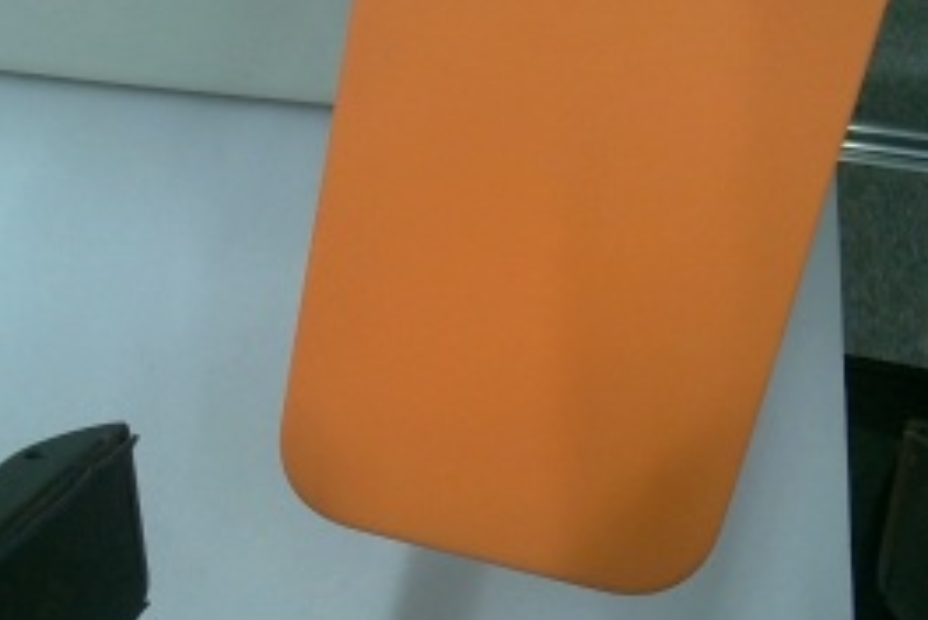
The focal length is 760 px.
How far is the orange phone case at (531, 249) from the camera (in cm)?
11.4
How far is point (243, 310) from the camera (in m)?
0.235
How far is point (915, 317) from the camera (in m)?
1.071
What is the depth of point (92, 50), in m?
0.273
